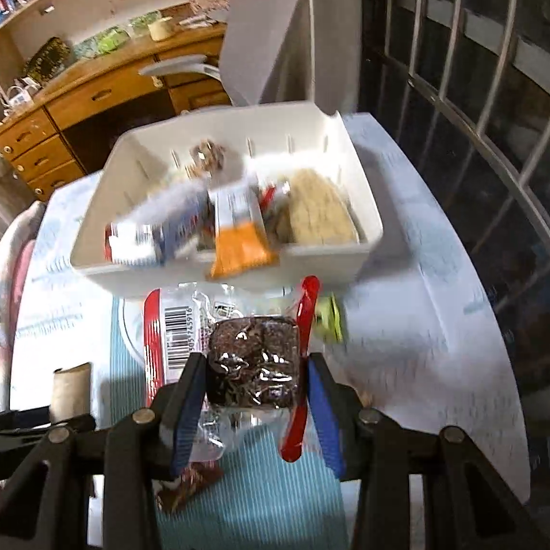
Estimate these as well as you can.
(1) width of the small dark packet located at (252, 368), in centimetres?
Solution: ~3.6 cm
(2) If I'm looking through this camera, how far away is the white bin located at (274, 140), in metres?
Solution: ~0.420 m
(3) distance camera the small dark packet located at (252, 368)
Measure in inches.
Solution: ~4.3 in
